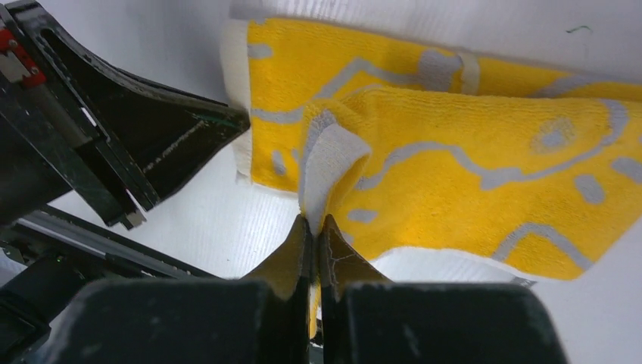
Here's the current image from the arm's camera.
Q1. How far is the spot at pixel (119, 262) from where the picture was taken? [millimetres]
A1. 376 mm

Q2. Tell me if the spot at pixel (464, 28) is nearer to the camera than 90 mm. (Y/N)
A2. N

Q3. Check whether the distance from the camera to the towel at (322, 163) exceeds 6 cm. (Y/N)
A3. Y

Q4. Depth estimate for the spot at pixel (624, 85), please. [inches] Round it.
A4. 6 in

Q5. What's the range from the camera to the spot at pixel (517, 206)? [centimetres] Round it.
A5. 21 cm

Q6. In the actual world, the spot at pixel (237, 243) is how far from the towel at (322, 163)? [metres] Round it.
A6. 0.20 m

